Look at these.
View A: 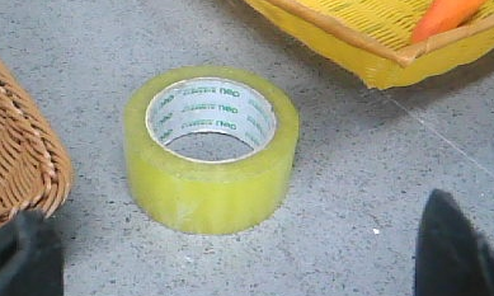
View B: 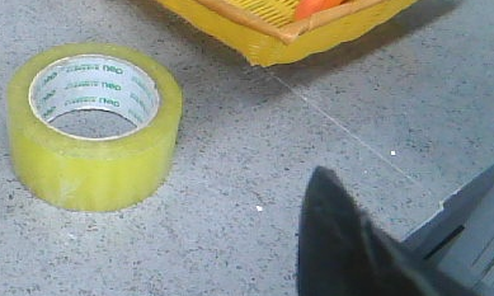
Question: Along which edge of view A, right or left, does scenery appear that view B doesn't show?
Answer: left

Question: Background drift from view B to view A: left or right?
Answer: right

